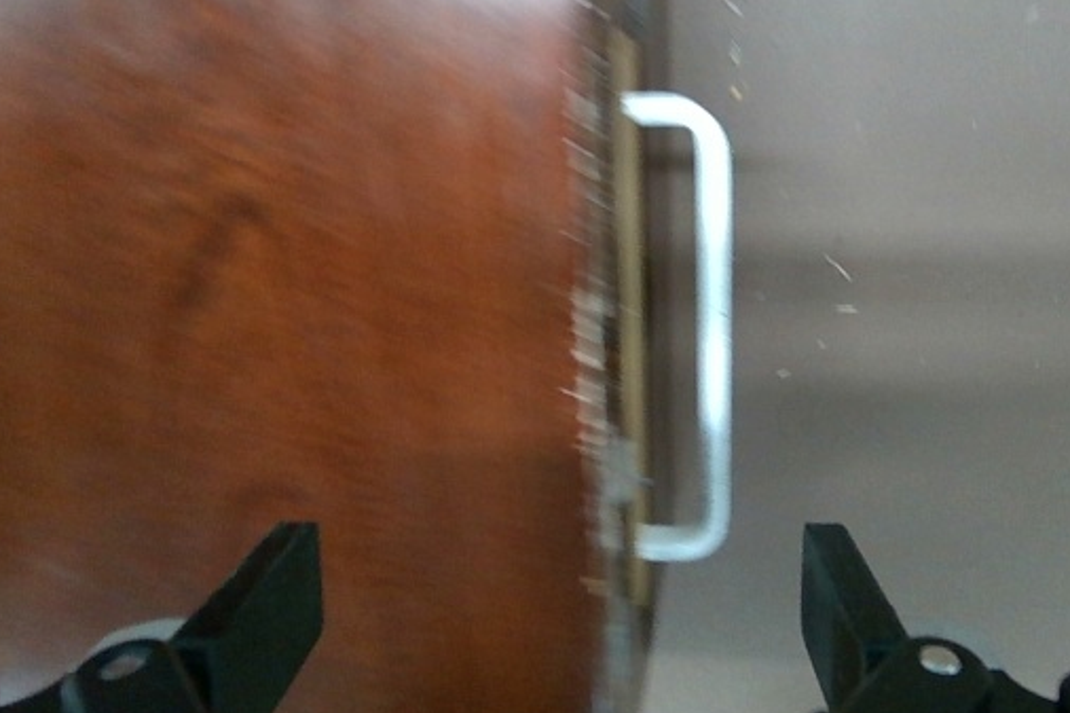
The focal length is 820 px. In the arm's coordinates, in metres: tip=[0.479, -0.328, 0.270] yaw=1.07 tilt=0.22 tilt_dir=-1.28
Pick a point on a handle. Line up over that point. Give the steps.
Handle: at (713, 320)
Spot straight below the gripper: (623, 385)
Offset right in the picture ≈ 0.024 m
Offset up in the picture ≈ 0.003 m
Picture right, in the arm's axes = (cos(yaw), sin(yaw)) = (cos(1.07), sin(1.07)) = (0.480, 0.877)
Picture up, in the arm's axes = (-sin(yaw), cos(yaw)) = (-0.877, 0.480)
Move = offset right × picture right + offset up × picture up = 0.024 × (0.480, 0.877) + 0.003 × (-0.877, 0.480) = (0.009, 0.022) m
New position = tip + move = (0.479, -0.328) + (0.009, 0.022) = (0.488, -0.306) m
Length of the move = √(0.009² + 0.022²) = 0.024 m
Lined up already (within 0.02 m)? 0.024 ≥ 0.02, so no
